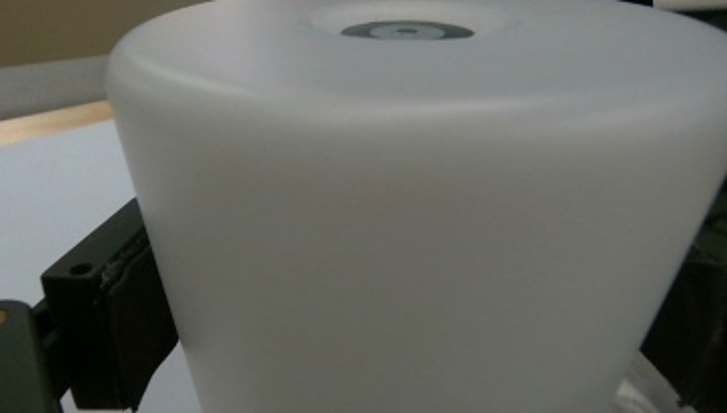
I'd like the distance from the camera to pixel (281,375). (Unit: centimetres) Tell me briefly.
Pixel (281,375) appears at a camera distance of 6.0 cm.
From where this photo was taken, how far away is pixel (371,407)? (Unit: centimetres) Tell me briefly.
Measured from the camera, pixel (371,407) is 6.0 cm away.
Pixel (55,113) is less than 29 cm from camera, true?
nope
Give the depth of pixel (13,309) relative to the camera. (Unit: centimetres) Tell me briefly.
In camera coordinates, pixel (13,309) has a depth of 6.5 cm.
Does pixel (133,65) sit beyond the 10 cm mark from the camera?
nope
